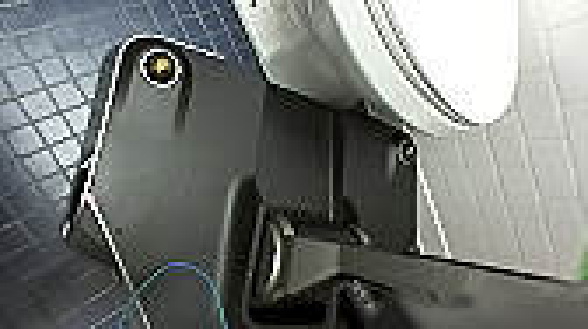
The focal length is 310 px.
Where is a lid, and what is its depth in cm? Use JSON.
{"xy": [449, 36], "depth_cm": 49.3}
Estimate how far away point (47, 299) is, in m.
0.588
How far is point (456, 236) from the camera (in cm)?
103.9
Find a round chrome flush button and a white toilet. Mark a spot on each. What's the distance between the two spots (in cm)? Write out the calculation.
Round chrome flush button: pixel (159, 68), depth ≈ 43.5 cm
White toilet: pixel (418, 57), depth ≈ 46.4 cm
Offset across the image ≈ 37.3 cm
Depth offset = 46.4 − 43.5 = 2.9 cm
Total distance = √(offset across the image² + depth offset²) = √(37.3² + 2.9²) = 37.4 cm
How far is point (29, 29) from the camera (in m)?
0.594
